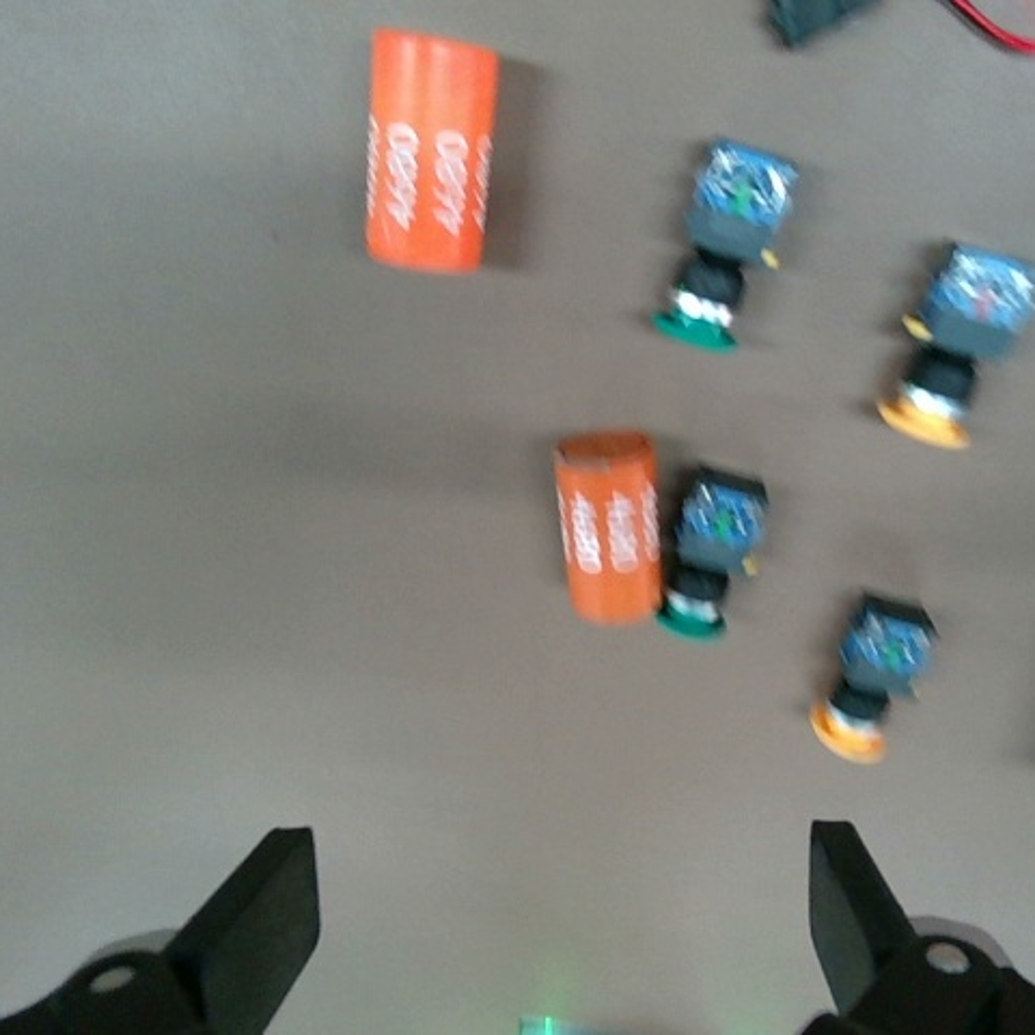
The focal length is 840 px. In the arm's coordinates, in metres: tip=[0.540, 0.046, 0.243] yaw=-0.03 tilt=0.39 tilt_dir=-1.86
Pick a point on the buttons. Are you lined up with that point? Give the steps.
Buttons: pixel (706, 553)
Where the gripper would land: (654, 415)
Gap right in the image ≈ 0.026 m
Gap up in the image ≈ -0.055 m
Image right, in the arm's axes = (cos(yaw), sin(yaw)) = (cos(-0.03), sin(-0.03)) = (1.000, -0.030)
Image up, in the arm's axes = (-sin(yaw), cos(yaw)) = (0.030, 1.000)
Move = gap right · image right + gap up · image up = 0.026 · (1.000, -0.030) + (-0.055) · (0.030, 1.000) = (0.024, -0.056) m
New position = tip + move = (0.540, 0.046) + (0.024, -0.056) = (0.564, -0.010) m
Distance to move = √(0.024² + (-0.056)²) = 0.061 m
Lined up (within 0.02 m)? 0.061 ≥ 0.02, so no
